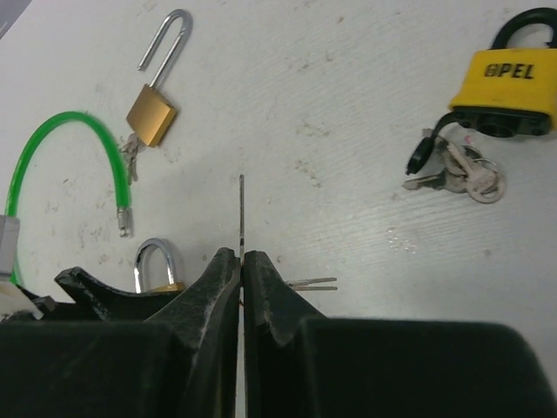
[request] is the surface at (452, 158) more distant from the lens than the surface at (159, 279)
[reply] no
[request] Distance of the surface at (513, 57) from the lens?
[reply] 199 mm
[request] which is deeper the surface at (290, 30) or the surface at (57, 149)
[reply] the surface at (57, 149)
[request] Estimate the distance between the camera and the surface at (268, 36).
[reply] 319 mm
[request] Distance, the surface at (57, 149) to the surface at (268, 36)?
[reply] 351 mm
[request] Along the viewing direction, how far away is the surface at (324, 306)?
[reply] 268 mm
